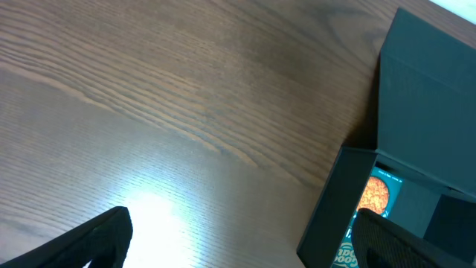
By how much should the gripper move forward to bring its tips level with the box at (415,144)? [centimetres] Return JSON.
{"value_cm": 21.2}

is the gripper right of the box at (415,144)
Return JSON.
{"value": false}

